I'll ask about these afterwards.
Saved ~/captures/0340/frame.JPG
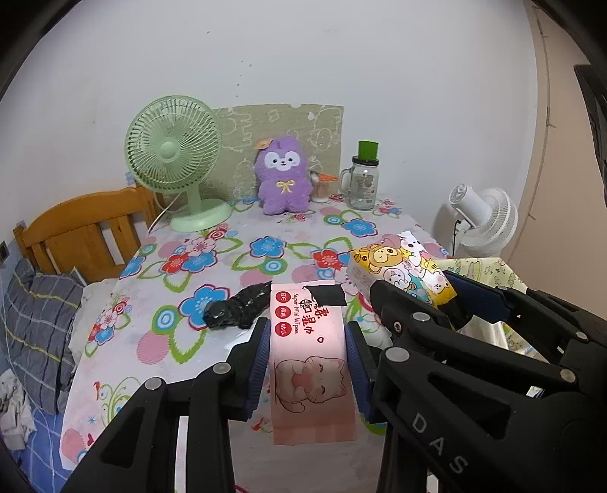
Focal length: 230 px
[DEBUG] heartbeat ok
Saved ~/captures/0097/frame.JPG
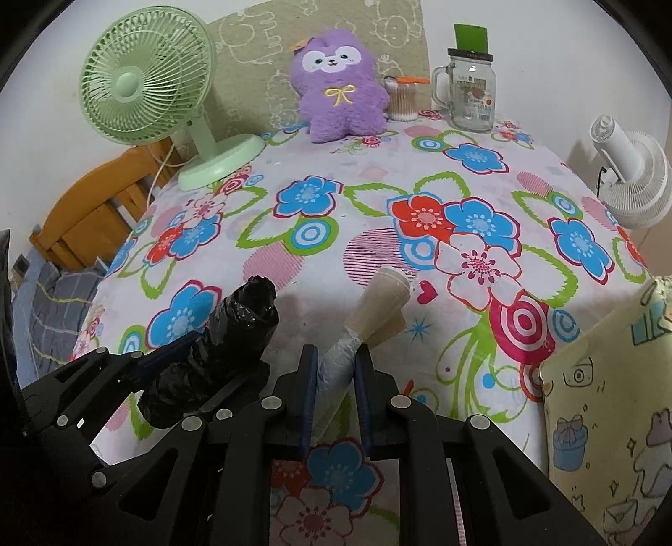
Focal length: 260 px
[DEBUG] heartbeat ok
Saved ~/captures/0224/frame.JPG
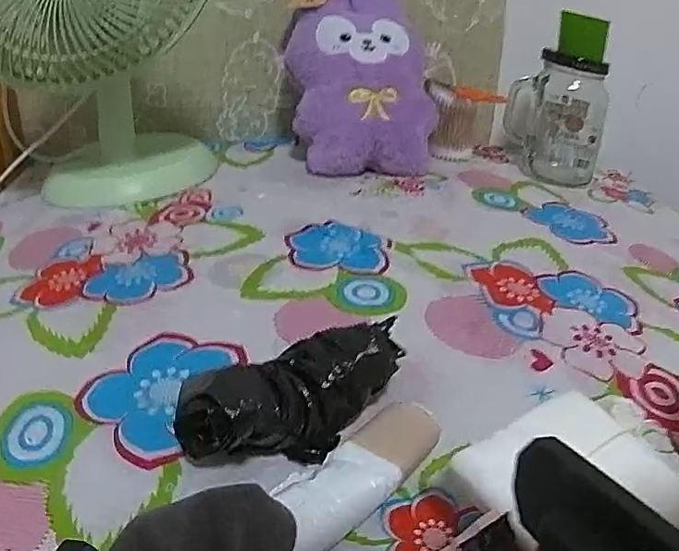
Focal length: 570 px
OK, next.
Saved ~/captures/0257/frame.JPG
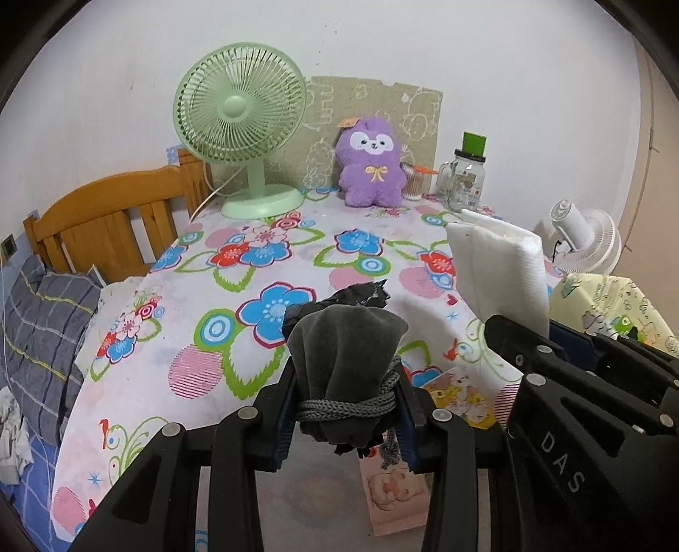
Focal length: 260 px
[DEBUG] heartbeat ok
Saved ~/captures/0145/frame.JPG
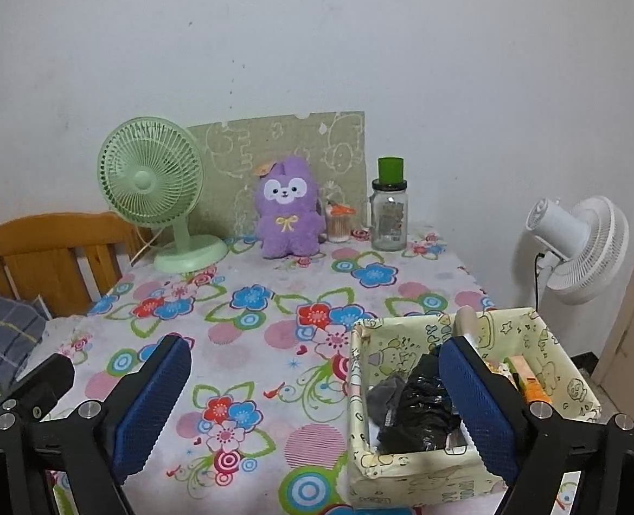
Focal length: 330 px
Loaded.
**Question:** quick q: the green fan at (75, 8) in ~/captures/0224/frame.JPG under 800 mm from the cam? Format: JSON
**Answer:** {"result": true}

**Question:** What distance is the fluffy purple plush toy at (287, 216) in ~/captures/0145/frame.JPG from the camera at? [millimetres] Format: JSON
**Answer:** {"result_mm": 666}

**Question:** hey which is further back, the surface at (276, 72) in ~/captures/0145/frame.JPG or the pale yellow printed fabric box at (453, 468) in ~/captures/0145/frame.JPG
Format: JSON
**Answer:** {"result": "surface at (276, 72) in ~/captures/0145/frame.JPG"}

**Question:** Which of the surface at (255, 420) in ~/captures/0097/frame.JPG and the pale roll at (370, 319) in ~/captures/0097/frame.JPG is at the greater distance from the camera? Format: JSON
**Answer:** {"result": "pale roll at (370, 319) in ~/captures/0097/frame.JPG"}

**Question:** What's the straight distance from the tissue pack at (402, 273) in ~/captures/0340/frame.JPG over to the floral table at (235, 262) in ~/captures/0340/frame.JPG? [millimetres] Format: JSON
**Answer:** {"result_mm": 347}

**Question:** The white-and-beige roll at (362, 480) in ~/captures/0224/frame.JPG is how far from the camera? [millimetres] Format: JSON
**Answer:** {"result_mm": 199}

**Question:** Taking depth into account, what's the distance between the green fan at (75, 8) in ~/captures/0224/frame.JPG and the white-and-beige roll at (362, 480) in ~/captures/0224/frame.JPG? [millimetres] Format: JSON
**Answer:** {"result_mm": 364}

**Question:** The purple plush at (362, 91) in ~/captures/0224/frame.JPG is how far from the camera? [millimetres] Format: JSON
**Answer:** {"result_mm": 511}

